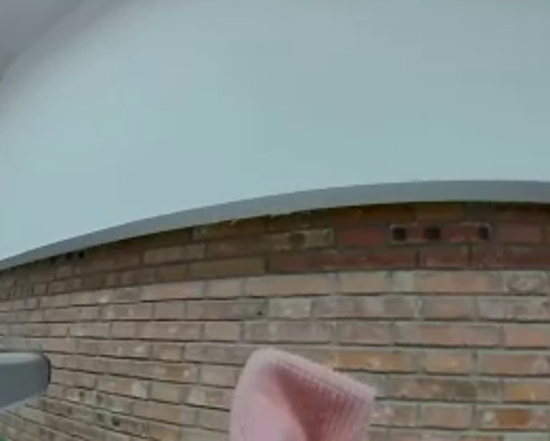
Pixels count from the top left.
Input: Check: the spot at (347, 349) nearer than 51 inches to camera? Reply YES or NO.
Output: YES
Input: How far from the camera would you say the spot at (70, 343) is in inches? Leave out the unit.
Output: 37.2
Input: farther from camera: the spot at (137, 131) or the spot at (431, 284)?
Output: spot at (137, 131)
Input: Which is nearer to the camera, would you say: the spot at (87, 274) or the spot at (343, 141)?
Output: spot at (343, 141)
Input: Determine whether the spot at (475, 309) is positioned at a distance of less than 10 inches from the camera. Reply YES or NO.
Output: NO
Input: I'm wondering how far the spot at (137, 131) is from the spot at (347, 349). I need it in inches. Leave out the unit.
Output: 34.3
